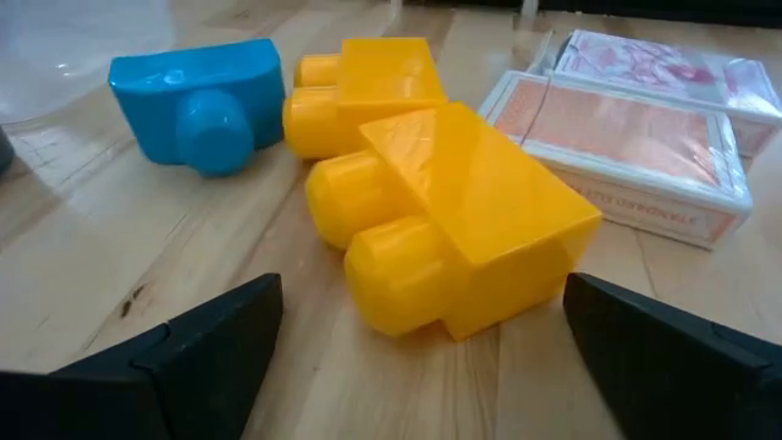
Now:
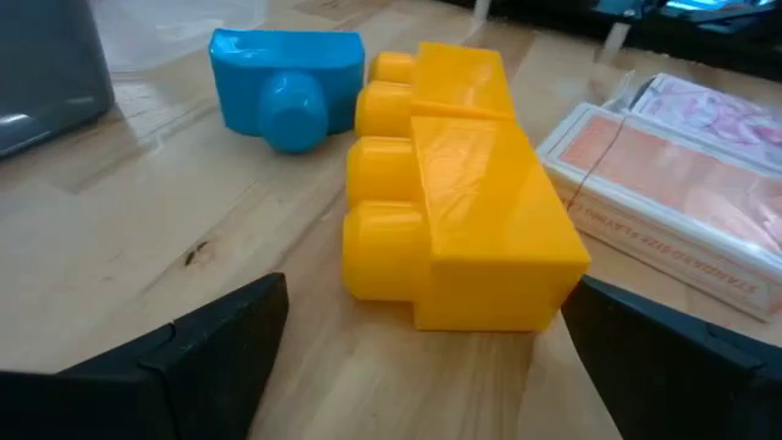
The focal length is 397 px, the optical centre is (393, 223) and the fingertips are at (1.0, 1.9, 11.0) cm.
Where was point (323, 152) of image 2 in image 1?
[254, 168]
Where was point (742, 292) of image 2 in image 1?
[685, 226]
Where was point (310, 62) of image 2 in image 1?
[224, 77]
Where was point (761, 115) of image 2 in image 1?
[672, 54]
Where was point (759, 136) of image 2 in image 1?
[674, 74]
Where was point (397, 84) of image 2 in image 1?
[325, 87]
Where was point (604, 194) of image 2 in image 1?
[541, 157]
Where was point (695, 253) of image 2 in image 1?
[637, 198]
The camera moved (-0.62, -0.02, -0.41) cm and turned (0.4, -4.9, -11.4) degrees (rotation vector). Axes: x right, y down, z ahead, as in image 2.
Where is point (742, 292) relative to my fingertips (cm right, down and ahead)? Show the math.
Same point in image 1: (685, 226)
Lens distortion: small
Without the rotation = (685, 226) rotated by (-0.4, 4.9, 11.4) degrees = (734, 294)
Parallax in x = 734 − 742 = -8 px, too small to triangulate
Estimated depth ≈ 12.2 cm
Right of the camera ≈ 10.9 cm
Down from the camera ≈ 2.2 cm
Offset = (right, down, depth) − fingertips = (10.9, 2.2, 12.2) − (1.0, 1.9, 11.0) = (9.9, 0.3, 1.2) cm
Between the fingers? no
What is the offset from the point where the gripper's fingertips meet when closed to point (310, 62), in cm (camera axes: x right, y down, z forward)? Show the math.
Same point in image 1: (224, 77)
Lens distortion: small, but the point shifts too little to triangulate reliably
Estimated depth ≈ 15.4 cm
Right of the camera = (x − centre x) × depth ÷ focal length = (310 − 393) × 15.4 ÷ 397 = -3.2 cm
Down from the camera = (y − centre y) × depth ÷ focal length = (62 − 223) × 15.4 ÷ 397 = -6.2 cm
Offset = (right, down, depth) − fingertips = (-3.2, -6.2, 15.4) − (1.0, 1.9, 11.0) = (-4.2, -8.1, 4.4) cm
Between the fingers? no
